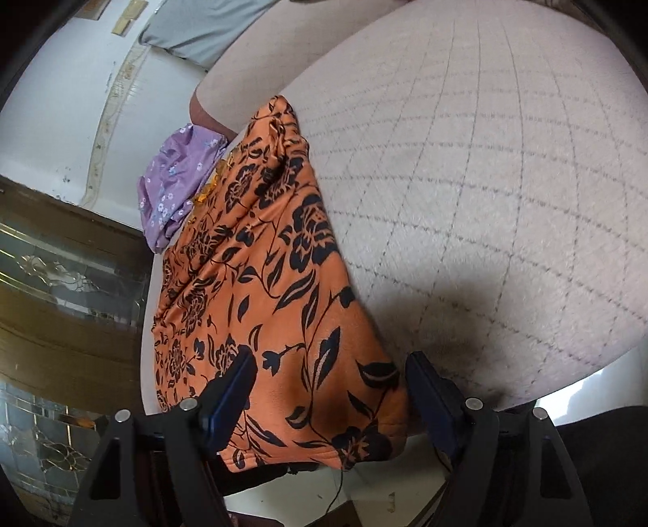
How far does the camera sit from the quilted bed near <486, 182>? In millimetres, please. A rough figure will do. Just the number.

112

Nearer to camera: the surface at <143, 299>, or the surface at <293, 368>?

surface at <293, 368>

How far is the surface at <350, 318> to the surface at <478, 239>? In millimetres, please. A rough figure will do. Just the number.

83

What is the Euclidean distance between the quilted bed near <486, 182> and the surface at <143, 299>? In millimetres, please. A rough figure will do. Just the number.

1427

